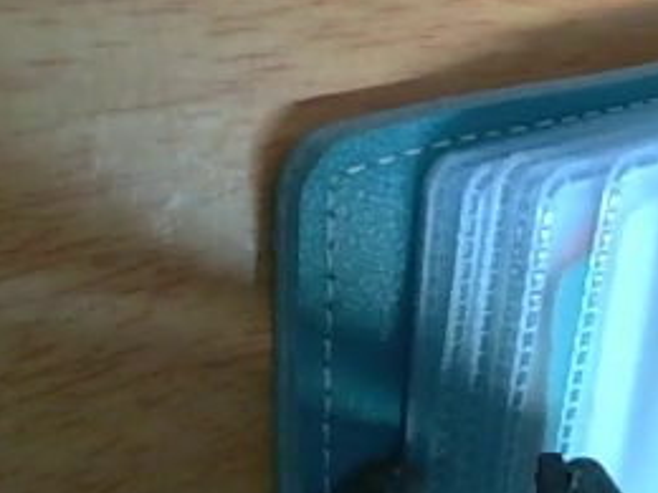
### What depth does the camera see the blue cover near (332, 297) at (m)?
~0.083 m

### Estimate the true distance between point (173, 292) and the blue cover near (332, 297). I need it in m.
~0.013 m

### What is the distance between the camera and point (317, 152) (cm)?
~7.9 cm

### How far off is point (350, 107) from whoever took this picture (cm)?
~8.1 cm

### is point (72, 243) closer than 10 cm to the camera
yes

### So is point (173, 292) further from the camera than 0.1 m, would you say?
no

